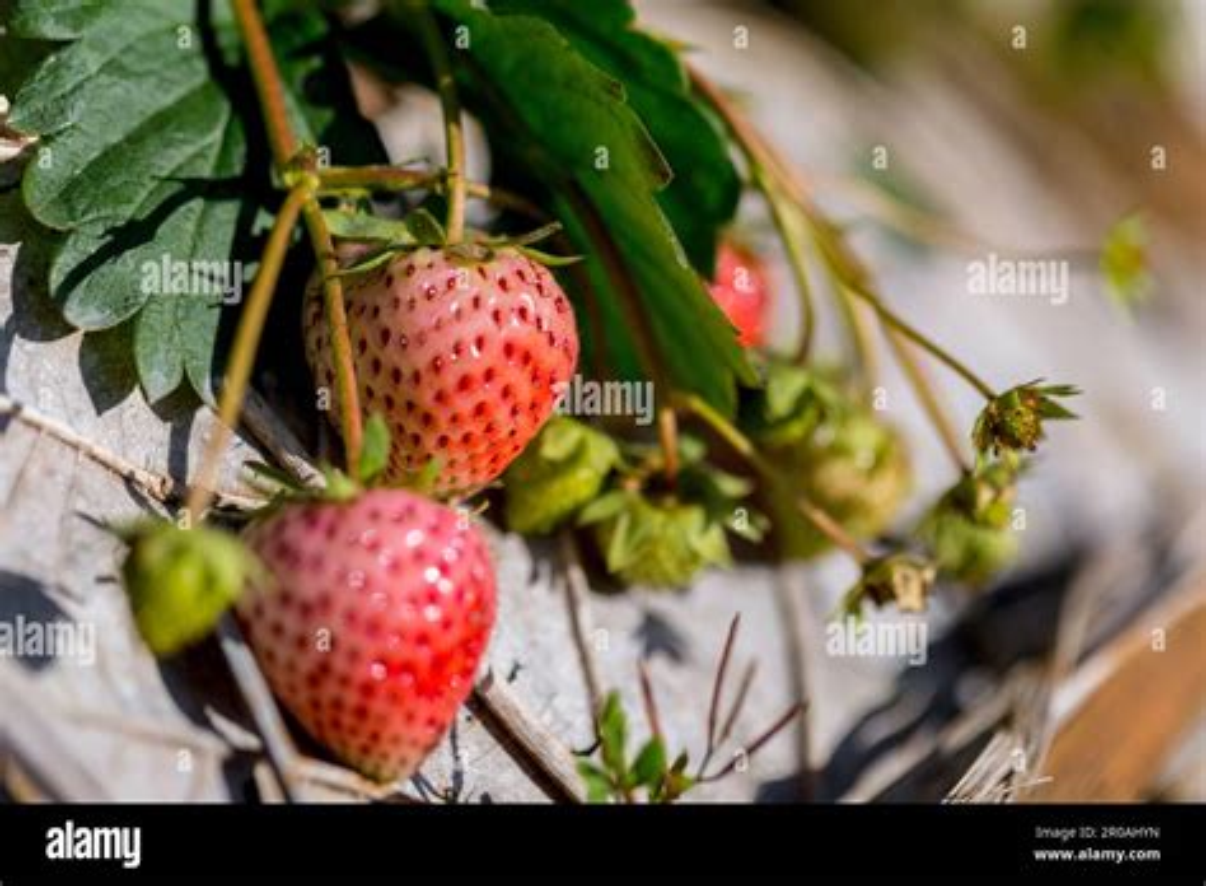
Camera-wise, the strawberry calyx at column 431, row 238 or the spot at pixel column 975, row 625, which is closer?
the strawberry calyx at column 431, row 238

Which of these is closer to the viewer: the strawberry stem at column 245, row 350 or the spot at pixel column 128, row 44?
the strawberry stem at column 245, row 350

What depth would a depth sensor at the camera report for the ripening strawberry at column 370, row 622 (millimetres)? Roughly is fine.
approximately 289 millimeters

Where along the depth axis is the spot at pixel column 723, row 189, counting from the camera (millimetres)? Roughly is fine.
approximately 358 millimeters

